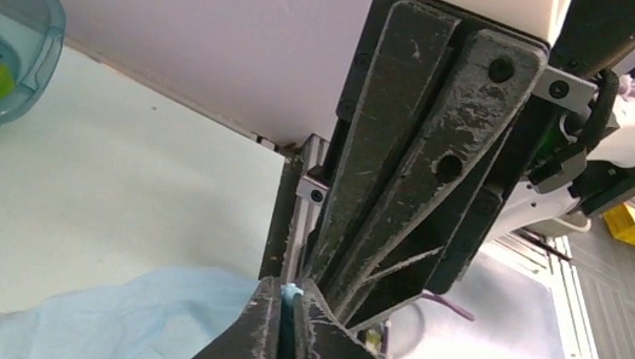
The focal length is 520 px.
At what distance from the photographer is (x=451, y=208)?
0.611ft

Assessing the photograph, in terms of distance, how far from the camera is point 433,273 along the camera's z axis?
7.93 inches

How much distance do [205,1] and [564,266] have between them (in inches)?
31.25

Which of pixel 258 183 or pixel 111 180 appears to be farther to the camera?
pixel 258 183

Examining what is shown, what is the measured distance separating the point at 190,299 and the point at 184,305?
0.046 ft

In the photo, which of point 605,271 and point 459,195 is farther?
point 605,271

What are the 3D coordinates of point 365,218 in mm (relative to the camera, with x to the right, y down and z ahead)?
(15, 13, 167)

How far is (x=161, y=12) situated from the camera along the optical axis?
70.5 cm

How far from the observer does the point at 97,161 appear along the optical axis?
1.947 ft

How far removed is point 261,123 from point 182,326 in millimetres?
394

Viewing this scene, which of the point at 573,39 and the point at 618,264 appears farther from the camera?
the point at 618,264

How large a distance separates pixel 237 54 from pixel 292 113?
0.12m

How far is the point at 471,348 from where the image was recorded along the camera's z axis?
730 millimetres

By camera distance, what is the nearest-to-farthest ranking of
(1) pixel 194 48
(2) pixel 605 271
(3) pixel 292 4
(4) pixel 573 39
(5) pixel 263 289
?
(5) pixel 263 289
(4) pixel 573 39
(3) pixel 292 4
(1) pixel 194 48
(2) pixel 605 271

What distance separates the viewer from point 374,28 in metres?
0.18

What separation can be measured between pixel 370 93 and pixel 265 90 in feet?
2.05

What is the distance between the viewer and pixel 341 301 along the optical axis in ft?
0.52

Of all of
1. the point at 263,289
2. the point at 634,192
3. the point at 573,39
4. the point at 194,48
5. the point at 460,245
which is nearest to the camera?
the point at 263,289

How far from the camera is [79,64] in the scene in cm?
66.6

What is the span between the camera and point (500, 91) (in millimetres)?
161

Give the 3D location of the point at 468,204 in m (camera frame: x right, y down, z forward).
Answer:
(0.053, 0.009, 0.187)

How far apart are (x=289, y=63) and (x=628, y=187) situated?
0.45 meters

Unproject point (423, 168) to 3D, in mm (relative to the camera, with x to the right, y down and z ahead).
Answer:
(33, -3, 165)
